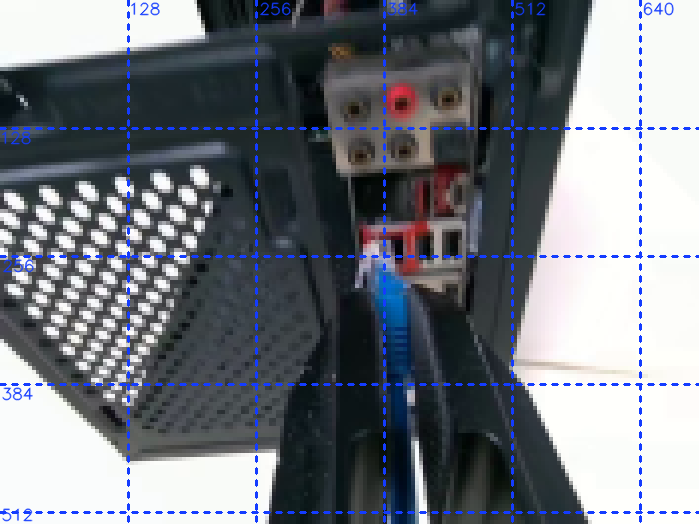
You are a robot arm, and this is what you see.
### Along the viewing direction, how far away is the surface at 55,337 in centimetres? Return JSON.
{"estimate_cm": 15.6}

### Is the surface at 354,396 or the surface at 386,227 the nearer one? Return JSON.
{"estimate": "surface at 354,396"}

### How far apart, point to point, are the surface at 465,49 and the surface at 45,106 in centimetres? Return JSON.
{"estimate_cm": 10.2}

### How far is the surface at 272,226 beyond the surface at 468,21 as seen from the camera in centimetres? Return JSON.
{"estimate_cm": 3.3}

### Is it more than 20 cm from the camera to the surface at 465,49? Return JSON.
{"estimate": false}

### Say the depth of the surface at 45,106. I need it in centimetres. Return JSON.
{"estimate_cm": 10.2}

